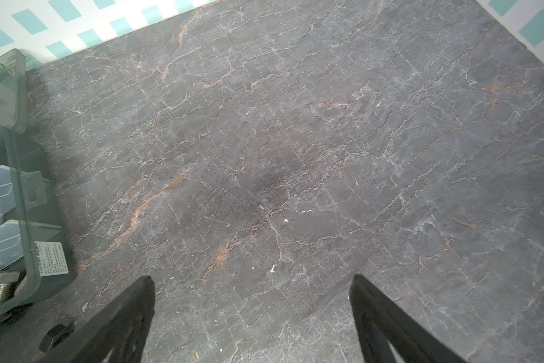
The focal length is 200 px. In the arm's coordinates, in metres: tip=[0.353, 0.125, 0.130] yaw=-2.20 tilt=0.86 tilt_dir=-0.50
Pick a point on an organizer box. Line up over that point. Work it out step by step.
Organizer box: pixel (20, 189)
Spot straight below the gripper: (267, 274)
Gap right in the image ≈ -0.255 m
Gap up in the image ≈ 0.078 m
Image right, in the arm's axes = (cos(yaw), sin(yaw)) = (cos(-2.20), sin(-2.20)) = (-0.589, -0.808)
Image up, in the arm's axes = (-sin(yaw), cos(yaw)) = (0.808, -0.589)
Move = gap right × image right + gap up × image up = -0.255 × (-0.589, -0.808) + 0.078 × (0.808, -0.589) = (0.213, 0.160) m
New position = tip + move = (0.353, 0.125) + (0.213, 0.160) = (0.566, 0.285) m
Distance to move = √(0.213² + 0.160²) = 0.266 m
Lined up before the move (within 0.02 m)? 0.266 ≥ 0.02, so no
